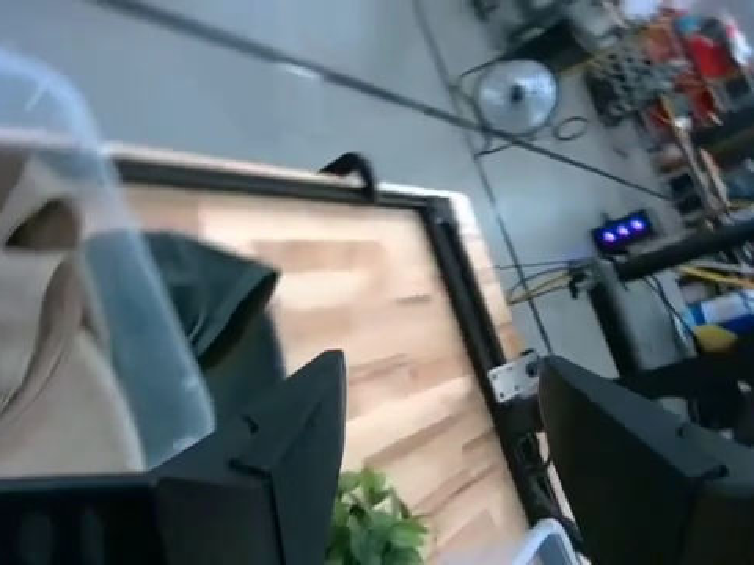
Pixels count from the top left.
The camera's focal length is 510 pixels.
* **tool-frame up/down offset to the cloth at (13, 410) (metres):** 0.083 down
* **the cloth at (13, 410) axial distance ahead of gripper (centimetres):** 11.0
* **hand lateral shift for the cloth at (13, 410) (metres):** 0.198 to the left
